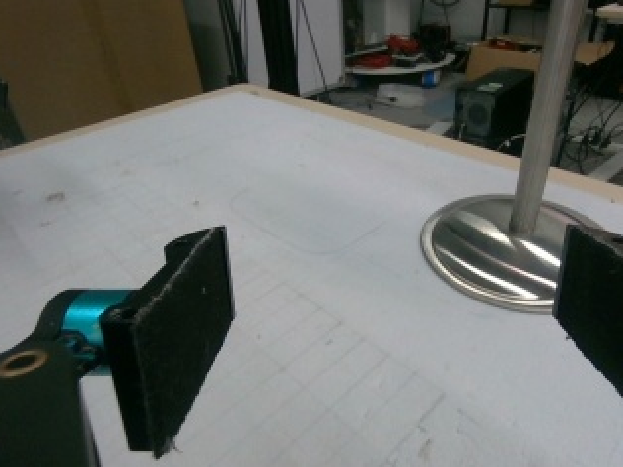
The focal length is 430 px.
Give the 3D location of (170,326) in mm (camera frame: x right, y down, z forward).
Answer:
(-23, 15, 74)

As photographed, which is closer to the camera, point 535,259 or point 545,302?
point 545,302

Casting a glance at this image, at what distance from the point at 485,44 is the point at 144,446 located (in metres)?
2.930

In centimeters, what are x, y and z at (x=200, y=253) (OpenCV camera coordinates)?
(-2.1, 0.4, 8.6)

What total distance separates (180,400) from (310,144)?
18.44 inches

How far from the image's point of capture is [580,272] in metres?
0.086

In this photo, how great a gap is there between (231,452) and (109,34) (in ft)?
6.369

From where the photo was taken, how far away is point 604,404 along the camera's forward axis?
0.207m

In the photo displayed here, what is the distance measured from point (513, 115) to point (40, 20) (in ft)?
5.971

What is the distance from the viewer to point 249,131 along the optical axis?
0.579 m

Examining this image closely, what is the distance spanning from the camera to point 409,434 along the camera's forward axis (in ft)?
0.682

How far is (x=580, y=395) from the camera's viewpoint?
213mm

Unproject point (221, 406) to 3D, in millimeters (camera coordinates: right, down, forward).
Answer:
(-48, 93, 234)

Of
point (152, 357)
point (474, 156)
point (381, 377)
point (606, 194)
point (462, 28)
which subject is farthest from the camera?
point (462, 28)

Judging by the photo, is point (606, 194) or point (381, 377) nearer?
point (381, 377)

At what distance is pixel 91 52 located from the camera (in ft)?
5.762

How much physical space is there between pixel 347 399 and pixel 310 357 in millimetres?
36

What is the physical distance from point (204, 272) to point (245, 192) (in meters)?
0.354

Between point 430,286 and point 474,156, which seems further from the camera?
point 474,156

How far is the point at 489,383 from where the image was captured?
0.225 meters

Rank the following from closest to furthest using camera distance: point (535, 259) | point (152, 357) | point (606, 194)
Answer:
point (152, 357) → point (535, 259) → point (606, 194)

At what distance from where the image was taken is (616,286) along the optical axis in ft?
0.247

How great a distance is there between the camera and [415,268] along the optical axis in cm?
31.0
